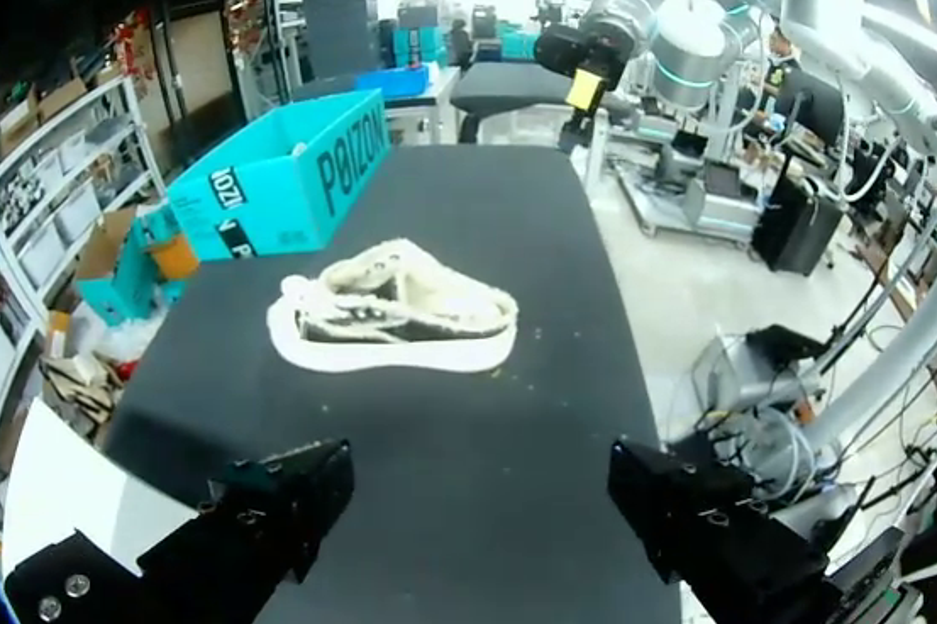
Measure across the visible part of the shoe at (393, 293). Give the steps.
Physical size ≈ 12.1 cm
Edges: (393, 241), (393, 365)
Apparent size = 365 - 241 = 124 px
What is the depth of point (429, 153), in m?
0.724
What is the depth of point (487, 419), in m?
0.315
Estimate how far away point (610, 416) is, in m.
0.312
